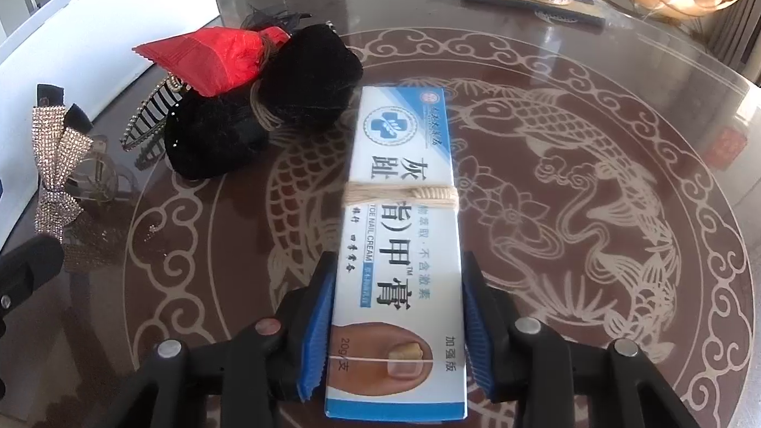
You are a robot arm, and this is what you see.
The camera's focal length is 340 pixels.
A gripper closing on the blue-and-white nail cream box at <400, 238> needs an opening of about 4 cm.
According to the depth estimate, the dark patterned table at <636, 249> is 13 cm from the camera.
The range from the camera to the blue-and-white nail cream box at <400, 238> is 11 cm.
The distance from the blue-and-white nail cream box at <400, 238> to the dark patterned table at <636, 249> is 12 cm.
